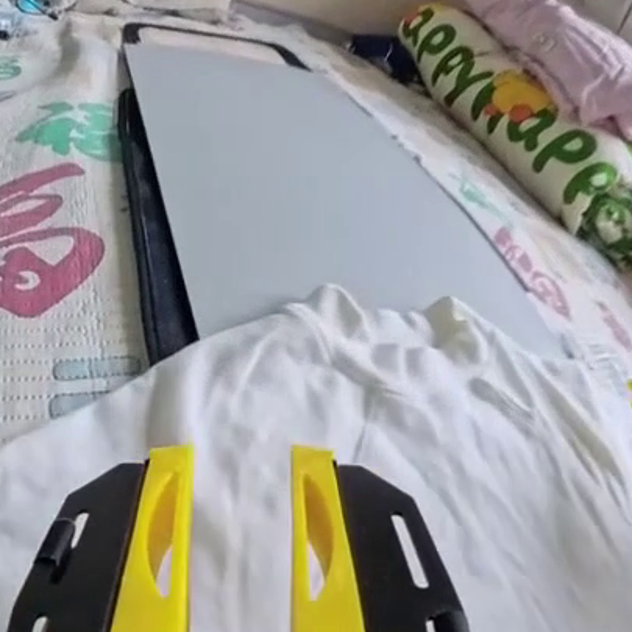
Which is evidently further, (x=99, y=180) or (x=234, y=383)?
(x=99, y=180)

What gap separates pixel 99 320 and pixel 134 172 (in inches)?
12.41

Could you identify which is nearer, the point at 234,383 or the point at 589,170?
the point at 234,383

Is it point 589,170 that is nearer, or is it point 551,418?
point 551,418

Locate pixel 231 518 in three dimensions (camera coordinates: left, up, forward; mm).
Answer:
(65, -158, 313)

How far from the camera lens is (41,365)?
14.37 inches

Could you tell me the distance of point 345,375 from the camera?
467 millimetres

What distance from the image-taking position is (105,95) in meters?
0.857

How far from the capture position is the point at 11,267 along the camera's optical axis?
17.30 inches

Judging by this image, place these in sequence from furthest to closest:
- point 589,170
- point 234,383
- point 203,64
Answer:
point 589,170 → point 203,64 → point 234,383

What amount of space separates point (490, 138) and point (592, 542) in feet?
5.942

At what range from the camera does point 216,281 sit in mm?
511

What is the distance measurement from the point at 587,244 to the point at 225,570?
2.026 m

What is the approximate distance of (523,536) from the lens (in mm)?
426

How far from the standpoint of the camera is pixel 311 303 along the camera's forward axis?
0.500 meters

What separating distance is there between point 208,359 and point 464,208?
2.941 ft

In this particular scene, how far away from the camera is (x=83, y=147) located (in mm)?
674

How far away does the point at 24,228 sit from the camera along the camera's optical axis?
1.611 ft

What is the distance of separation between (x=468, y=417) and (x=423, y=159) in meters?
0.952

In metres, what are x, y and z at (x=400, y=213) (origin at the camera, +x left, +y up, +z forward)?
(-0.165, 0.204, 0.866)

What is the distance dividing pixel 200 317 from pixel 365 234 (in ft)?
1.215

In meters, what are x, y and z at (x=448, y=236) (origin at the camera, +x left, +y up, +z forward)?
(-0.267, 0.167, 0.888)

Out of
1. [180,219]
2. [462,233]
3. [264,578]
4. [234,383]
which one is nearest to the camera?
[264,578]
